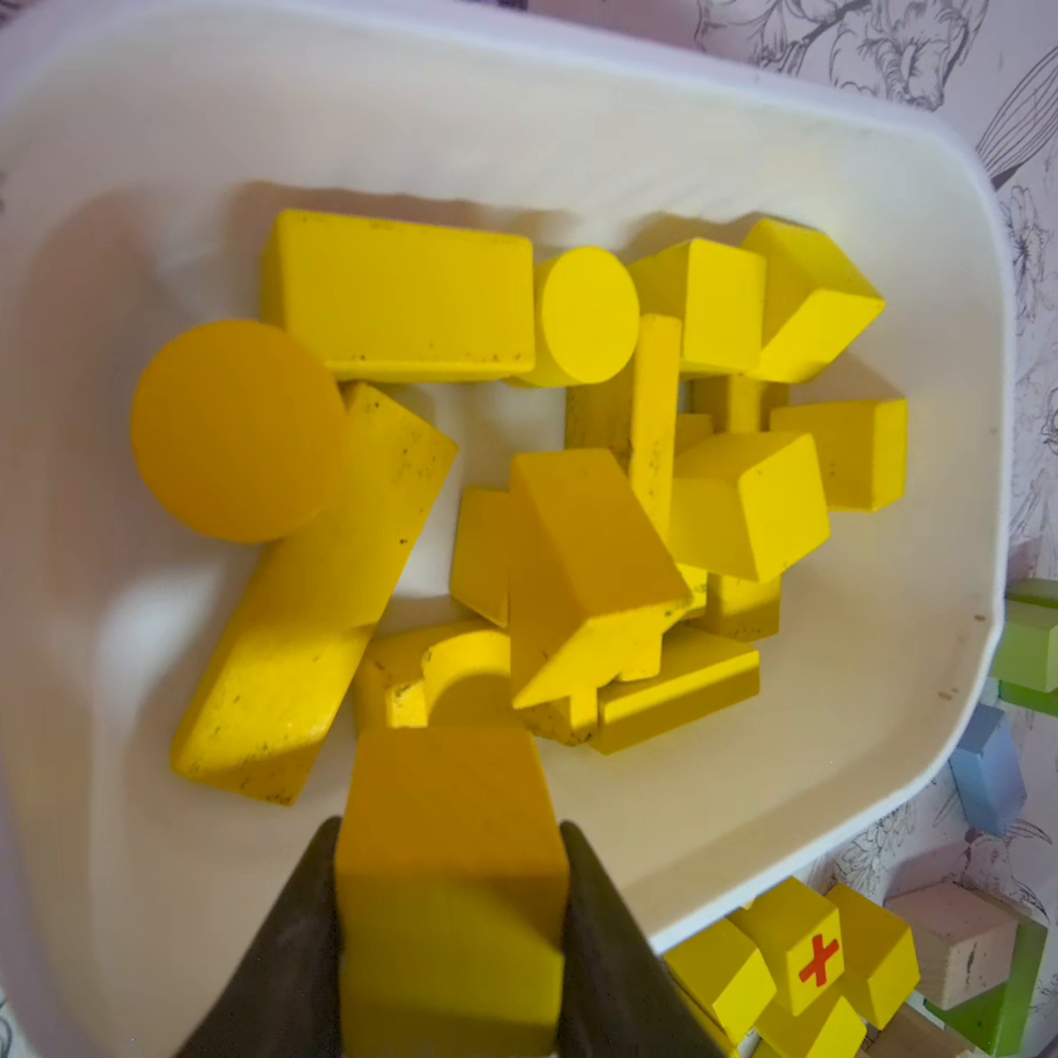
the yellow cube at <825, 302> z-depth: 155 millimeters
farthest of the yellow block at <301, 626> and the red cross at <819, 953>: the red cross
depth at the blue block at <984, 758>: 283 millimeters
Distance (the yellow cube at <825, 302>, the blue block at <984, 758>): 258 millimeters
